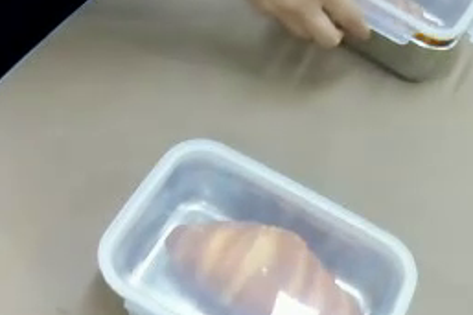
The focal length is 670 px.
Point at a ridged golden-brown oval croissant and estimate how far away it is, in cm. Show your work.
Position in the image: (236, 266)
Opposite edges: (171, 264), (351, 295)
Span in the image = √((351 − 171)² + (295 − 264)²) = 183 px
True span ≈ 12.8 cm
Depth = focal length × true span ÷ span in the image = 670 × 12.8 ÷ 183 = 46.9 cm
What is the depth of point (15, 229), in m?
0.463
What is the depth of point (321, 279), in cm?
46.0
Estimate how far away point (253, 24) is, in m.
0.616
